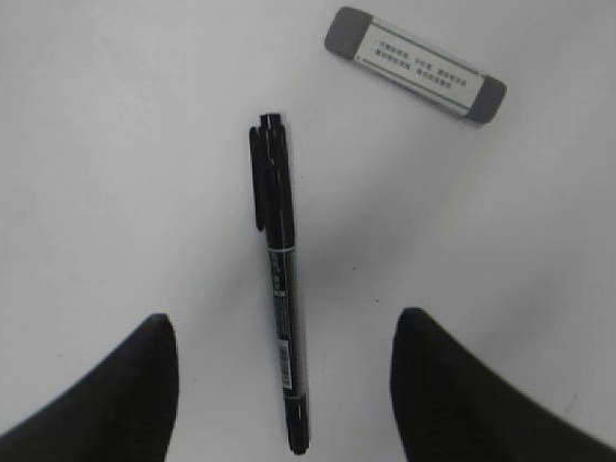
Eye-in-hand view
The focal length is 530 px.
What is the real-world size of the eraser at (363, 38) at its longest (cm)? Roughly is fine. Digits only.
7
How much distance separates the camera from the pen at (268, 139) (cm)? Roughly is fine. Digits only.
19
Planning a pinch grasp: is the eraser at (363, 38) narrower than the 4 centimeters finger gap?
Yep
